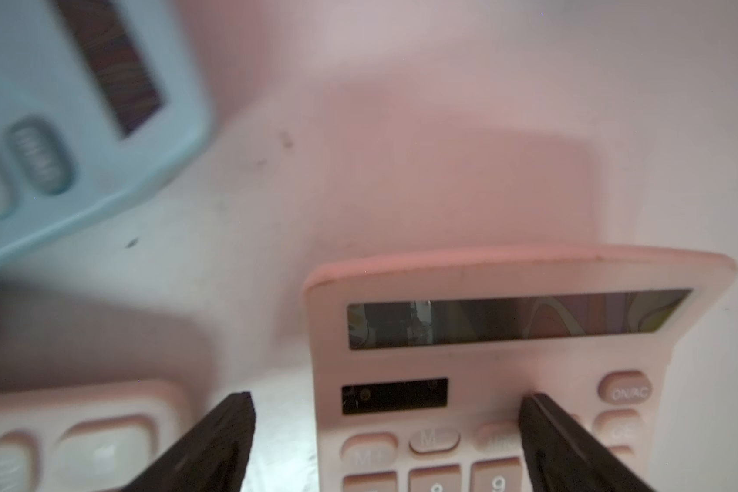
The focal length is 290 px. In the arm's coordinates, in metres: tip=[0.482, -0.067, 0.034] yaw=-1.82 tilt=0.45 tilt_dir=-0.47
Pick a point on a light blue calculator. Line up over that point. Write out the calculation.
Light blue calculator: pixel (99, 108)
Going straight down, the gripper lands at: (394, 412)
Gap right in the image ~ -0.077 m
Gap up in the image ~ 0.083 m
Image right, in the arm's axes = (cos(yaw), sin(yaw)) = (cos(-1.82), sin(-1.82)) = (-0.247, -0.969)
Image up, in the arm's axes = (-sin(yaw), cos(yaw)) = (0.969, -0.247)
Move = gap right * image right + gap up * image up = -0.077 * (-0.247, -0.969) + 0.083 * (0.969, -0.247) = (0.099, 0.054) m
Target = tip + move = (0.482, -0.067) + (0.099, 0.054) = (0.581, -0.013) m
Length of the move = sqrt(0.099**2 + 0.054**2) = 0.113 m
Lined up before the move (within 0.02 m)? 0.113 >= 0.02, so no
